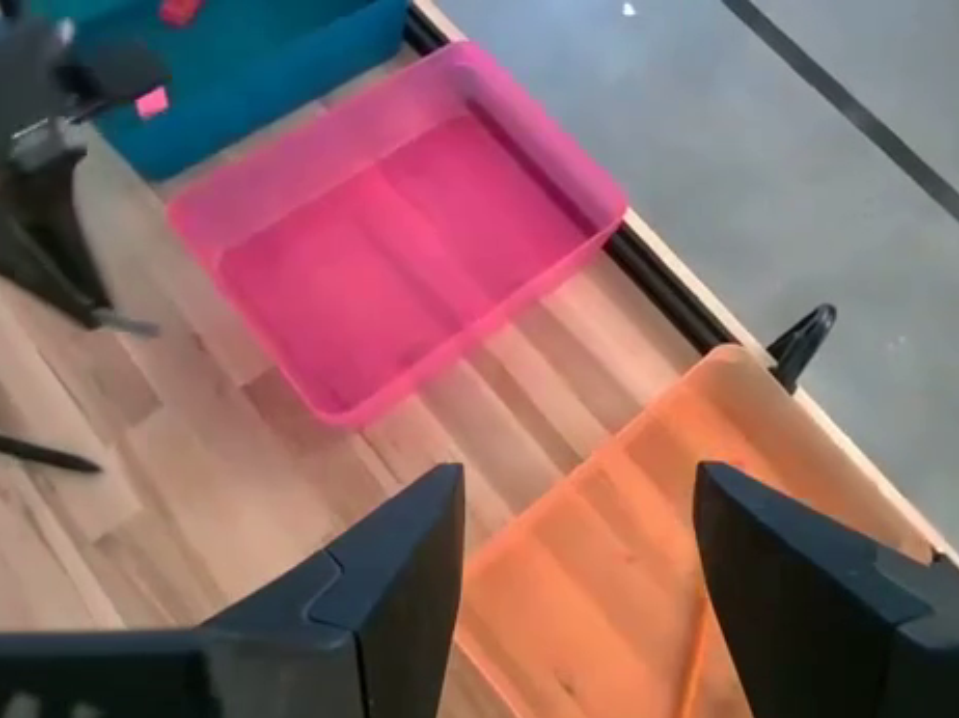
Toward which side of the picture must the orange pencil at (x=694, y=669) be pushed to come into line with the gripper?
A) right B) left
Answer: B) left
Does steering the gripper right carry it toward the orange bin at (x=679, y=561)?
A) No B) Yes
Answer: B) Yes
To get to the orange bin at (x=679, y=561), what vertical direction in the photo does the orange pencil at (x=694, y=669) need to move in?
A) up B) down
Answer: A) up
